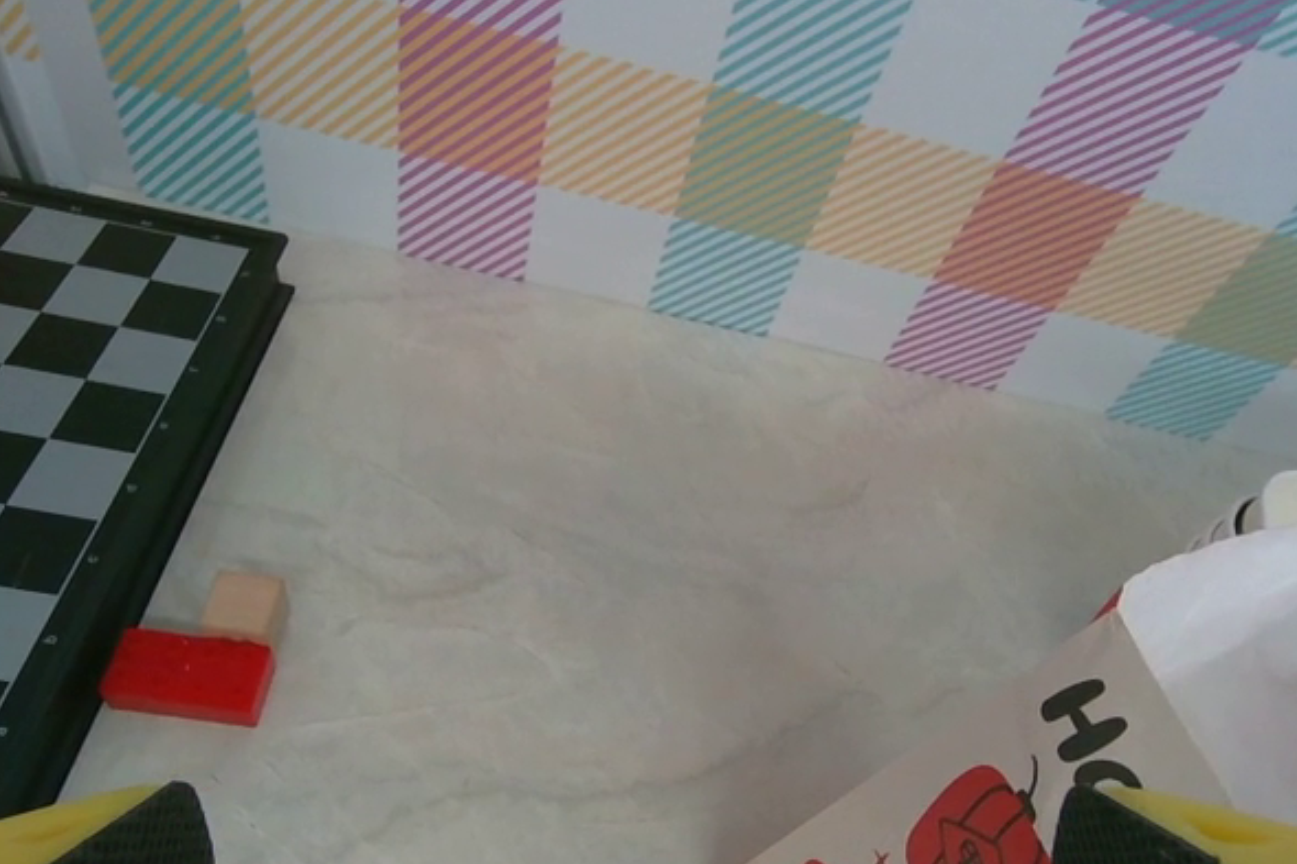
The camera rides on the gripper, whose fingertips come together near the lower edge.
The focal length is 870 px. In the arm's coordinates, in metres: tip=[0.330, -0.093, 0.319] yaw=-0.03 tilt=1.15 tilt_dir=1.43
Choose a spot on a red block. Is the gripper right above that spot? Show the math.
Red block: pixel (192, 676)
Where the gripper would land: below the picture
Error right in the picture ≈ -0.130 m
Error up in the picture ≈ 0.149 m
Picture right, in the arm's axes = (cos(yaw), sin(yaw)) = (cos(-0.03), sin(-0.03)) = (1.000, -0.030)
Picture up, in the arm's axes = (-sin(yaw), cos(yaw)) = (0.030, 1.000)
Move = error right × picture right + error up × picture up = -0.130 × (1.000, -0.030) + 0.149 × (0.030, 1.000) = (-0.126, 0.153) m
New position = tip + move = (0.330, -0.093) + (-0.126, 0.153) = (0.204, 0.060) m
Distance to move = √((-0.126)² + 0.153²) = 0.198 m
Lined up (within 0.02 m)? 0.198 ≥ 0.02, so no
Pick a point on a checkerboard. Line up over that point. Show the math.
Checkerboard: pixel (47, 418)
Where the gripper would land: below the picture
Error right in the picture ≈ -0.225 m
Error up in the picture ≈ 0.263 m
Picture right, in the arm's axes = (cos(yaw), sin(yaw)) = (cos(-0.03), sin(-0.03)) = (1.000, -0.030)
Picture up, in the arm's axes = (-sin(yaw), cos(yaw)) = (0.030, 1.000)
Move = error right × picture right + error up × picture up = -0.225 × (1.000, -0.030) + 0.263 × (0.030, 1.000) = (-0.217, 0.270) m
New position = tip + move = (0.330, -0.093) + (-0.217, 0.270) = (0.113, 0.177) m
Distance to move = √((-0.217)² + 0.270²) = 0.346 m
Lined up to begin with (within 0.02 m)? 0.346 ≥ 0.02, so no
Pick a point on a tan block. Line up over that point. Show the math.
Tan block: pixel (247, 603)
Where the gripper would land: below the picture
Error right in the picture ≈ -0.113 m
Error up in the picture ≈ 0.181 m
Picture right, in the arm's axes = (cos(yaw), sin(yaw)) = (cos(-0.03), sin(-0.03)) = (1.000, -0.030)
Picture up, in the arm's axes = (-sin(yaw), cos(yaw)) = (0.030, 1.000)
Move = error right × picture right + error up × picture up = -0.113 × (1.000, -0.030) + 0.181 × (0.030, 1.000) = (-0.108, 0.184) m
New position = tip + move = (0.330, -0.093) + (-0.108, 0.184) = (0.222, 0.091) m
Distance to move = √((-0.108)² + 0.184²) = 0.213 m
Lined up to begin with (within 0.02 m)? 0.213 ≥ 0.02, so no
